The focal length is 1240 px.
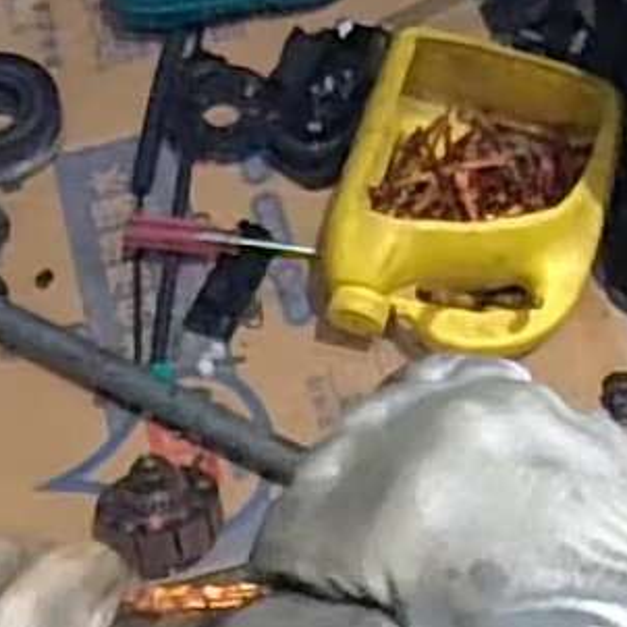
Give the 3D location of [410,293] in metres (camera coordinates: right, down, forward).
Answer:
(0.066, -0.013, 0.842)

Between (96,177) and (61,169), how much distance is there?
32mm

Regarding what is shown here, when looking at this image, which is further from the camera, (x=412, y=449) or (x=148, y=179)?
(x=148, y=179)

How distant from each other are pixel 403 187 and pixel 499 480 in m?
0.65

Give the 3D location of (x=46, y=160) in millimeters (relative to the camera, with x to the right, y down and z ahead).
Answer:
(-211, -120, 987)

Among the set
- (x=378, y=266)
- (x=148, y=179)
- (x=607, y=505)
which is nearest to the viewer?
(x=607, y=505)

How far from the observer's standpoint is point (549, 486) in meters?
0.29

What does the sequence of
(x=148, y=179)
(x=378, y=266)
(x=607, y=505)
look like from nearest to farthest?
1. (x=607, y=505)
2. (x=378, y=266)
3. (x=148, y=179)

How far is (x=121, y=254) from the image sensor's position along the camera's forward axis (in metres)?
0.94

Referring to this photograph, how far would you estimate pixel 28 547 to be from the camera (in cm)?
31.7

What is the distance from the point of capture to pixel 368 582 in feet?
0.96

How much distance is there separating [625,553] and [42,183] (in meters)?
0.77

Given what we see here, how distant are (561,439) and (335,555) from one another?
6.4 cm

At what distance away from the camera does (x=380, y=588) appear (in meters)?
0.29

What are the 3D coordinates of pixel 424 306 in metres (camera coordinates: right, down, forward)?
(0.075, -0.005, 0.837)

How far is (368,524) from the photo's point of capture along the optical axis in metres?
0.29

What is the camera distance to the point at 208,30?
40.72 inches

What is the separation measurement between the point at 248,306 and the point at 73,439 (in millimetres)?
156

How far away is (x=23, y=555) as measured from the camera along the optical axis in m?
0.32

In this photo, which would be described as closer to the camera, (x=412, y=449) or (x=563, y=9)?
(x=412, y=449)

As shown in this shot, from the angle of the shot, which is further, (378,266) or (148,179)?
(148,179)

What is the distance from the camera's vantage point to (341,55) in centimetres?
93.9

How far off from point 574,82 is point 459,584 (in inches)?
25.76
